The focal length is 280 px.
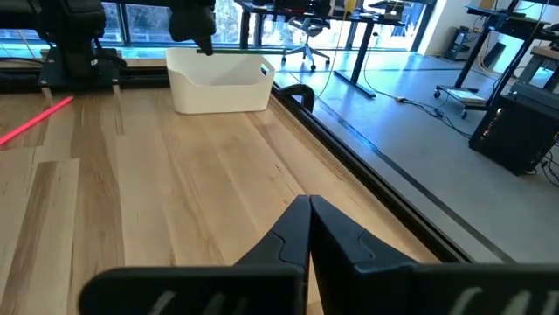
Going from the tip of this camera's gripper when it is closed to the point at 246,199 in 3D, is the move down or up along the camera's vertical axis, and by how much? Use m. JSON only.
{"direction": "down", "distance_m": 0.035}

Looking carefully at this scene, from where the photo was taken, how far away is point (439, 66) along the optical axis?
4669 mm

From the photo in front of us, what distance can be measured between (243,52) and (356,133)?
6.307 feet

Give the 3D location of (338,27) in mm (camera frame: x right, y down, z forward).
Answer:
(700, -1705, 3688)

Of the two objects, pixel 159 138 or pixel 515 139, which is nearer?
pixel 159 138

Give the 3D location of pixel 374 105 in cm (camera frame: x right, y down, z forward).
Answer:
(93.6, -54.8, 295.9)

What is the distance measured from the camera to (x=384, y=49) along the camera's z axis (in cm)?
486.2

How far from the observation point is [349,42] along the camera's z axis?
3.832m

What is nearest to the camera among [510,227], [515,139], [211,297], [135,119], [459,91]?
[211,297]

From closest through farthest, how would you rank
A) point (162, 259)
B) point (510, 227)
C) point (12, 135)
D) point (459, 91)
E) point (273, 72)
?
point (162, 259) < point (12, 135) < point (273, 72) < point (510, 227) < point (459, 91)

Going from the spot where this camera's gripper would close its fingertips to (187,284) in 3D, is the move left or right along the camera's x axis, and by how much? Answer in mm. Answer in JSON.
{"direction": "left", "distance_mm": 23}

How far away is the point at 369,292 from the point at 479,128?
2.959 meters

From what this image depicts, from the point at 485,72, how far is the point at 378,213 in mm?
5113

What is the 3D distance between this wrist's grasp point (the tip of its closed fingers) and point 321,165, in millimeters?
344

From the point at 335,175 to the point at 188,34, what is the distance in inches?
11.86

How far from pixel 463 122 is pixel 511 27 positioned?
93.3cm

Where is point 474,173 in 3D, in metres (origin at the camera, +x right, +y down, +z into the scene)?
(1.477, 0.124, 2.181)

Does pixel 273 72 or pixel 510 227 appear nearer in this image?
pixel 273 72

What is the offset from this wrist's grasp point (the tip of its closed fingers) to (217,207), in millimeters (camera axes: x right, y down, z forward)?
(-92, 42, 235)

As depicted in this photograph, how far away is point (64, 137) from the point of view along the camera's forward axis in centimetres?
40.5

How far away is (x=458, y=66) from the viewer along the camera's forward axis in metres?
4.910

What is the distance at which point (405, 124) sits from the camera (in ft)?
8.806

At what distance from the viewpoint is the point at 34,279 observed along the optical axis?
0.796 ft

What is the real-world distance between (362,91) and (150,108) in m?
2.980

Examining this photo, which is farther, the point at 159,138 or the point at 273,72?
the point at 273,72

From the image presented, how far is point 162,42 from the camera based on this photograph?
126.53 inches

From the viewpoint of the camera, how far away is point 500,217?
180.2 centimetres
